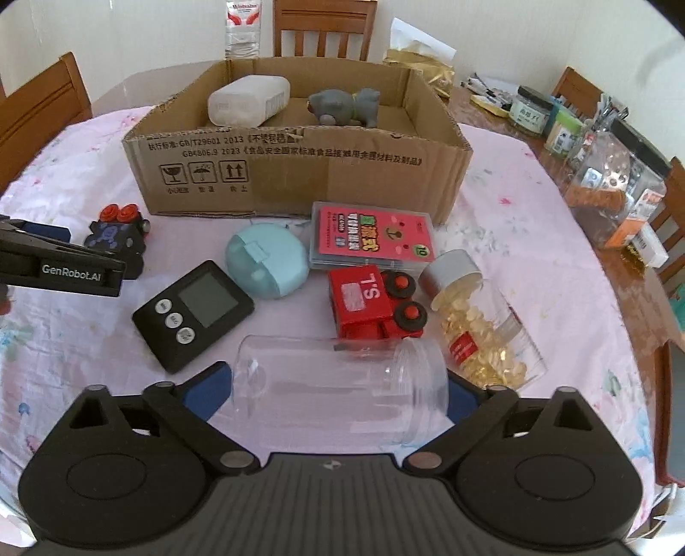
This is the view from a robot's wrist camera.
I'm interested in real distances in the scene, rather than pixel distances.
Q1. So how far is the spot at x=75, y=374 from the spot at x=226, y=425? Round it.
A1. roughly 12 cm

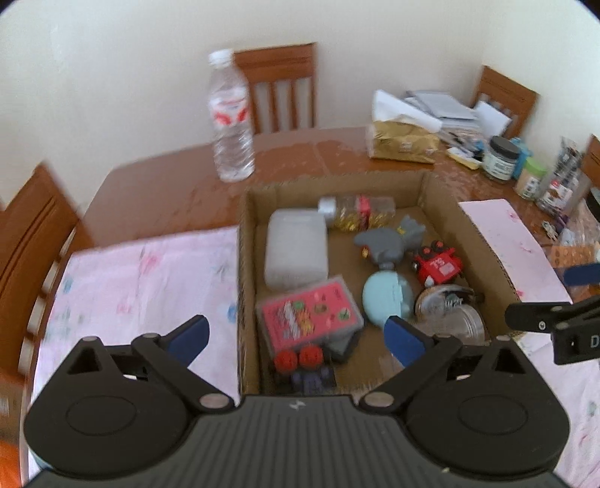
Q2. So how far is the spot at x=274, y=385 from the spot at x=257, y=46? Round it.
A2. roughly 116 cm

